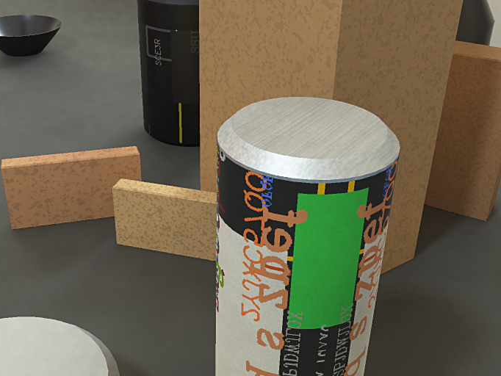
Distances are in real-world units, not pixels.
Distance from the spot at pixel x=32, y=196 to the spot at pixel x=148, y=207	7.4 cm
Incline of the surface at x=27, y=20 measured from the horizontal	52°
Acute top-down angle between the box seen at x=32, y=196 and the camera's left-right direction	17°
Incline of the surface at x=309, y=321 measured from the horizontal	90°
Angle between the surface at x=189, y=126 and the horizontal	90°
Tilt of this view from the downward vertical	61°
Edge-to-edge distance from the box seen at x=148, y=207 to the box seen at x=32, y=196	2.1 cm
